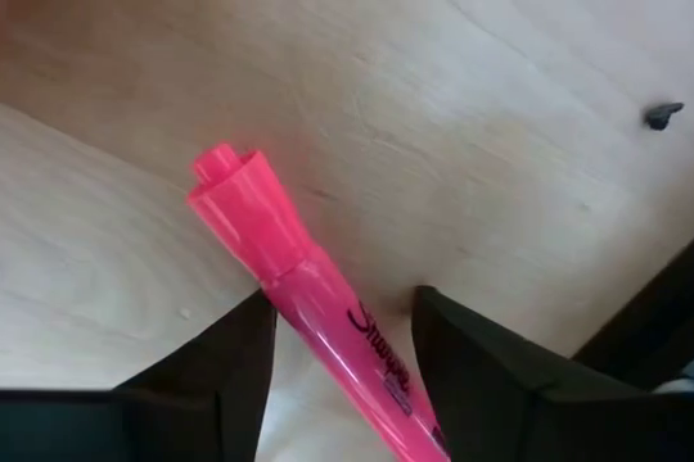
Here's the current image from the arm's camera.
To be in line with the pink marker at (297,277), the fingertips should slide 1.1 cm to the left.
